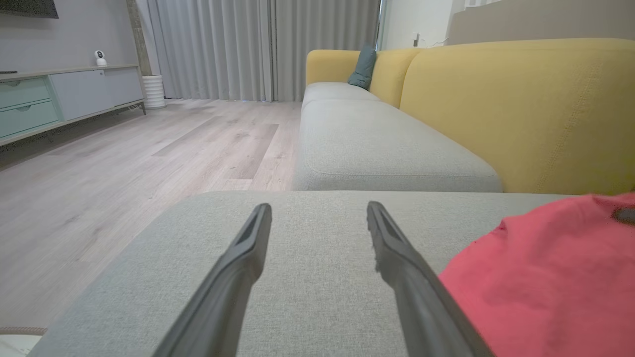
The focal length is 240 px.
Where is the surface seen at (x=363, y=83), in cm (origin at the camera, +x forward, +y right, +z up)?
(228.4, 43.9, 101.2)

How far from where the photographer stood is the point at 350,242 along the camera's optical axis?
31.2 centimetres

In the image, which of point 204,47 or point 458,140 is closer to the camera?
point 458,140

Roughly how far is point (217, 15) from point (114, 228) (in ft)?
11.020

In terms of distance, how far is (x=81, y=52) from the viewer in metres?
2.135

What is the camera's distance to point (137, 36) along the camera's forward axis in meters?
2.610

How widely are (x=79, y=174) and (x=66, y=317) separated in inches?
59.91

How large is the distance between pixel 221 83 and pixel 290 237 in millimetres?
3827

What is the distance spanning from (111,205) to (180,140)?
3.066 feet

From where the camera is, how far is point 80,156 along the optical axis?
151.1 centimetres

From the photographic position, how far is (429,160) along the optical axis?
65.7 centimetres

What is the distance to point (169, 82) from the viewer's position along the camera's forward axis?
137.01 inches

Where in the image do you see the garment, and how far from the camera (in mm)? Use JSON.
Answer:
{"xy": [540, 277], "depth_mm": 175}

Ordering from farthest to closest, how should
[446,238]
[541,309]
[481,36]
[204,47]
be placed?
1. [204,47]
2. [481,36]
3. [446,238]
4. [541,309]

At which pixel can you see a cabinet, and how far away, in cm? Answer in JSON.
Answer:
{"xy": [59, 94], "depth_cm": 161.6}

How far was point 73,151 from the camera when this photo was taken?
1.581 meters

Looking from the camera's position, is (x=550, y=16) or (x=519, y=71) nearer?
(x=519, y=71)

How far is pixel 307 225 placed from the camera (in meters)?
0.345

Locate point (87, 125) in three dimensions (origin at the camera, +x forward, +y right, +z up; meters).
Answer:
(2.138, -2.117, 0.591)
